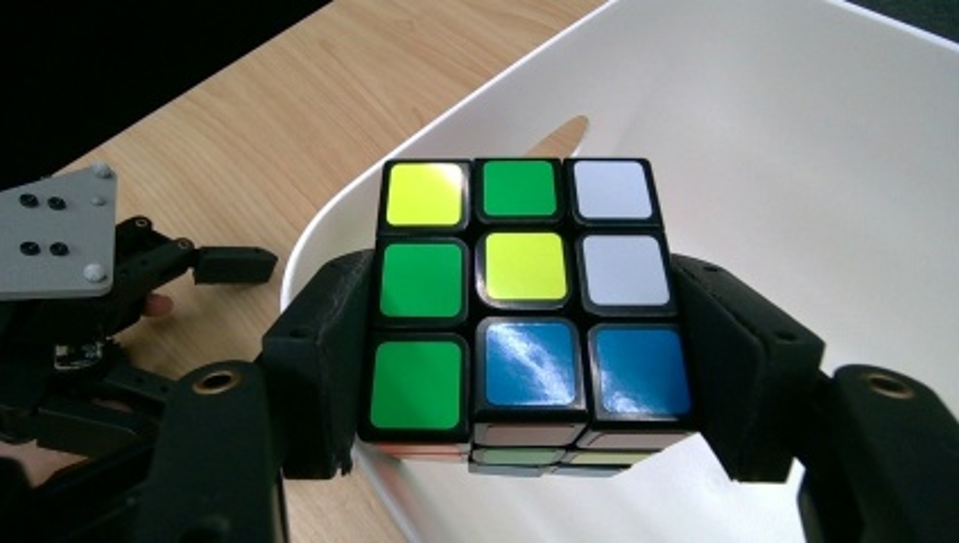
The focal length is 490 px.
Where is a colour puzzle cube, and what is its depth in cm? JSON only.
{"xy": [528, 381], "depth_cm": 8.3}
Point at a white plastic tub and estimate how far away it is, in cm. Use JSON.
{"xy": [783, 100], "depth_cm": 17.0}
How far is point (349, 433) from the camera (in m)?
0.08
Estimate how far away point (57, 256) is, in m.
0.15
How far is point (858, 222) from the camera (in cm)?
17.6
